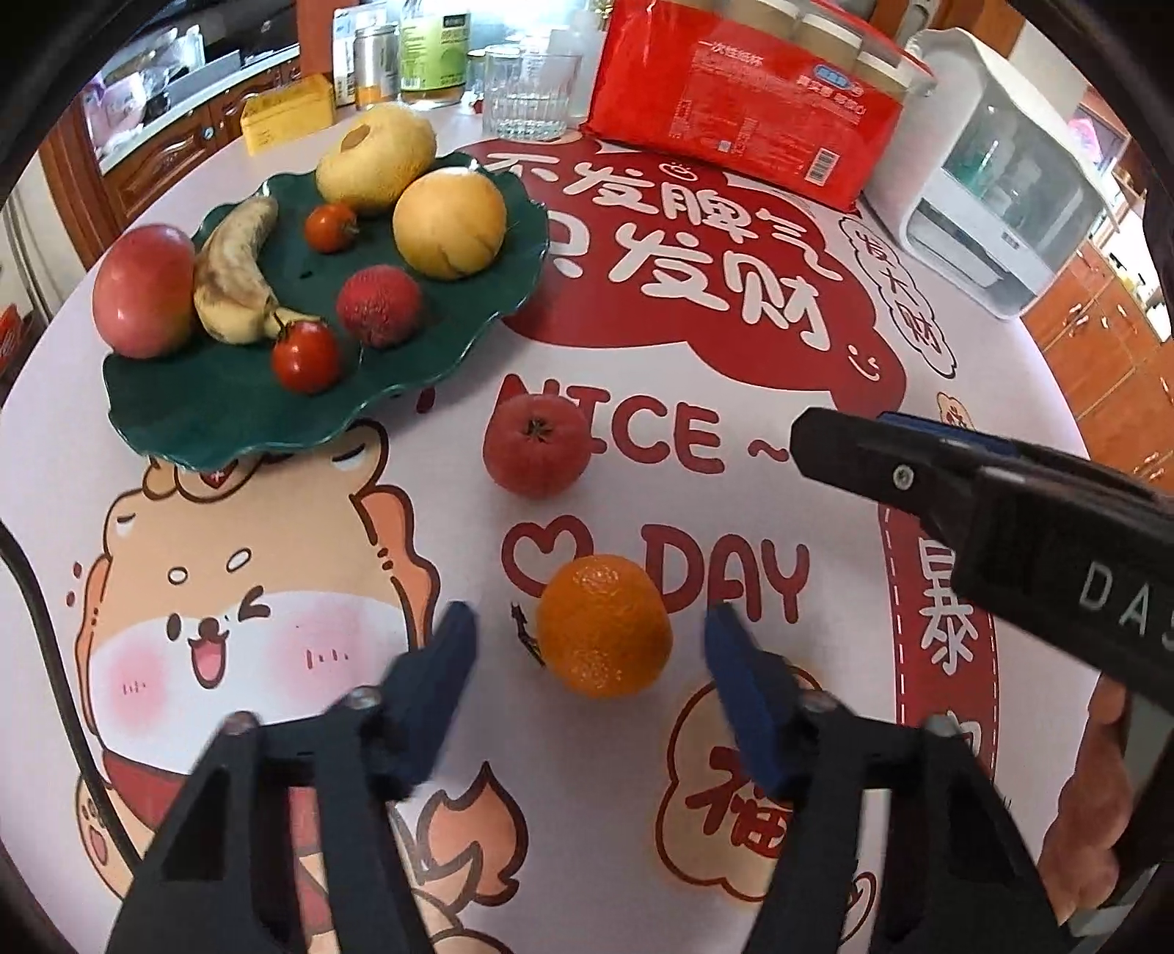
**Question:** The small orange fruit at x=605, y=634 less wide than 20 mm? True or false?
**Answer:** False.

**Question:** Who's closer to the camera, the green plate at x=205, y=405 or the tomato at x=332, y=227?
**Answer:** The green plate.

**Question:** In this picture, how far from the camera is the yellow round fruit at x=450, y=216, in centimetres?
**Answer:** Roughly 15.5 cm.

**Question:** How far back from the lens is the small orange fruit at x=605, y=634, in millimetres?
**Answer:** Roughly 107 mm.

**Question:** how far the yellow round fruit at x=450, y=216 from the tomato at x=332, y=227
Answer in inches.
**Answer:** Roughly 2.9 in.

